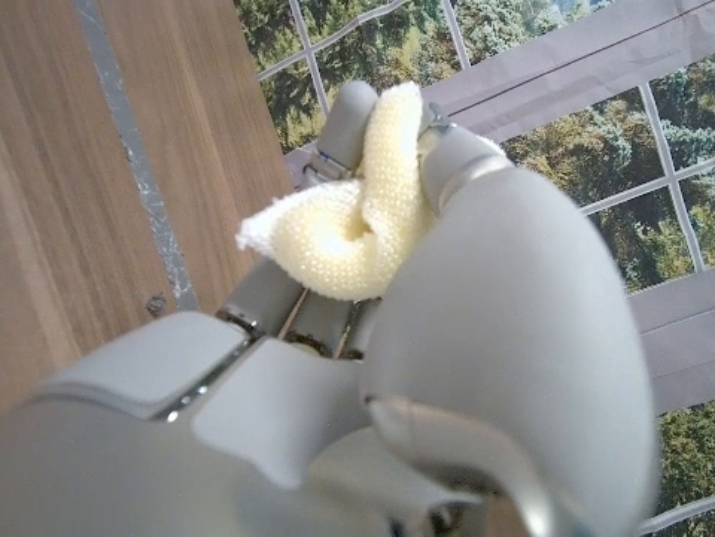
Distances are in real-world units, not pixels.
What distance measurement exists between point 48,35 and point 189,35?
0.184m

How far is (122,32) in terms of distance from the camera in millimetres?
287

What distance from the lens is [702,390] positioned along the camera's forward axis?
1.180 ft

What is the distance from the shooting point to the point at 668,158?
366 millimetres

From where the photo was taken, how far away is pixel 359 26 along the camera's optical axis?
0.474 metres

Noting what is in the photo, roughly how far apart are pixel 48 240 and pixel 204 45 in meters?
0.309

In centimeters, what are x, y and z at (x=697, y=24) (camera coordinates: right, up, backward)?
(41.7, 27.7, -35.4)

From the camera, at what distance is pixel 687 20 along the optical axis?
0.357m

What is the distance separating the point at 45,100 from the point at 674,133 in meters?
0.588

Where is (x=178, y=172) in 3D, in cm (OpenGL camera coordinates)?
(-13.6, 6.9, -28.7)

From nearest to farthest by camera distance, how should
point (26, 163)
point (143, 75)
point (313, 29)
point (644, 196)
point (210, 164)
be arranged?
point (26, 163)
point (143, 75)
point (210, 164)
point (644, 196)
point (313, 29)

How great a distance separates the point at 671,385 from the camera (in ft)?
1.214

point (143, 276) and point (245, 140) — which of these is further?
point (245, 140)

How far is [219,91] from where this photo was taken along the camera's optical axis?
0.397 metres

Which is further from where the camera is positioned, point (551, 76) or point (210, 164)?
point (551, 76)

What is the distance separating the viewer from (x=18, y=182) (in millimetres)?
182

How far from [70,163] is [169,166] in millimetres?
74

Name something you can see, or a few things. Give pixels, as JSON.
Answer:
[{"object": "sponge", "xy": [343, 224]}]
